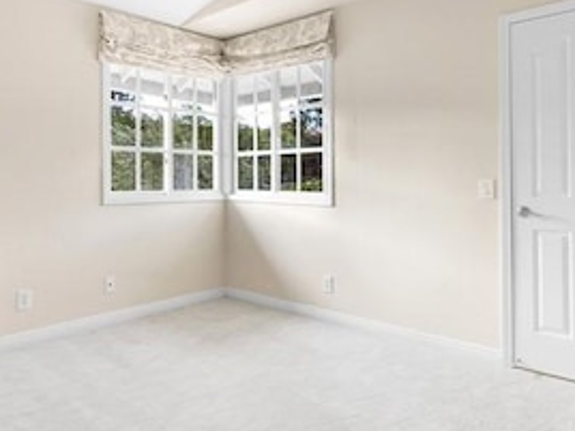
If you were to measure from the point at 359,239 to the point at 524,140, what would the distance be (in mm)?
1352

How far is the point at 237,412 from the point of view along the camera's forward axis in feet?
8.94

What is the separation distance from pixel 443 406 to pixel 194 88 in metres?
3.22

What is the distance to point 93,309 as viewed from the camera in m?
4.12

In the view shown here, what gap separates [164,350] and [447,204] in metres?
2.01

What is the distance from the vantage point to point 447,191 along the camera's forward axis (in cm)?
358

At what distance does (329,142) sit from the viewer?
4204 mm

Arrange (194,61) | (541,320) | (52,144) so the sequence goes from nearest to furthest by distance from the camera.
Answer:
(541,320), (52,144), (194,61)

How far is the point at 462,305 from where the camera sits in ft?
11.7

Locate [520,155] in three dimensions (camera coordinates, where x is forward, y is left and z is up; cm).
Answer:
(322, -131, 35)

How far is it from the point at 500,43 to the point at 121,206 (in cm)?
287

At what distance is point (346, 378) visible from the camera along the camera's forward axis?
10.4 feet

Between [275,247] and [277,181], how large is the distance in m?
0.55

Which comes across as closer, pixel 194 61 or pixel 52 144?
pixel 52 144

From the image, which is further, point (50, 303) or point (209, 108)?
point (209, 108)

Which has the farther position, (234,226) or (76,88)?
(234,226)

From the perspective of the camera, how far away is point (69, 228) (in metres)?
3.95

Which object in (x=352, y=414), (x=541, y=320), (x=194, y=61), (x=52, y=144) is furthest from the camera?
(x=194, y=61)

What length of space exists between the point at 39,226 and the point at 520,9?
330 cm

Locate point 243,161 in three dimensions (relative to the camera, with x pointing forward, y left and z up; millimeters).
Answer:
(4958, 399, 495)

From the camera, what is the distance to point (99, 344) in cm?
374

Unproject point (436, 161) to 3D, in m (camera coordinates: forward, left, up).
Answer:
(3.62, -0.94, 0.36)

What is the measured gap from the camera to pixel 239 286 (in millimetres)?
4988
